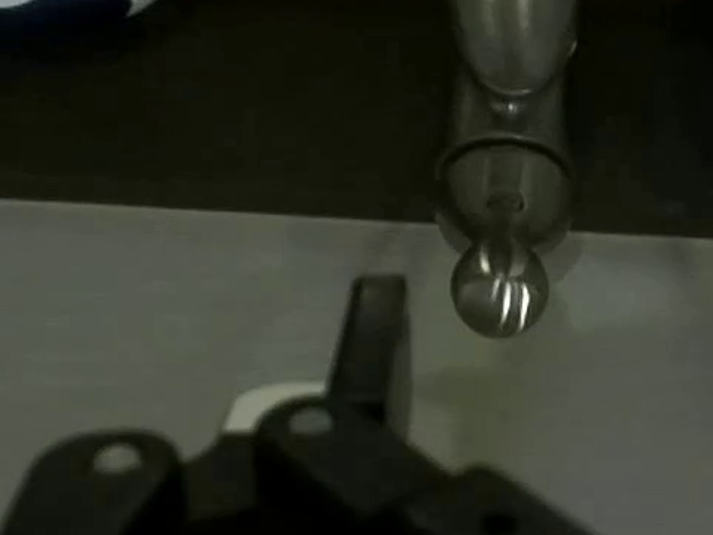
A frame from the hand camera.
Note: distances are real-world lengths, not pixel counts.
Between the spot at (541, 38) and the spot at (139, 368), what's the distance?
Estimated: 11.2 inches.
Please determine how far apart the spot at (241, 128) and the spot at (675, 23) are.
Best guess: 8.3 inches.
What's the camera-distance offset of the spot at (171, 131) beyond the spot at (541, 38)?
Looks like 10.3 inches.
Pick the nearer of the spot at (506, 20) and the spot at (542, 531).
The closer one is the spot at (542, 531).
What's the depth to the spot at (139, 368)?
The depth is 19.2 inches.
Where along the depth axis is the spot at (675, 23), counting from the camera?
Around 19.9 inches.
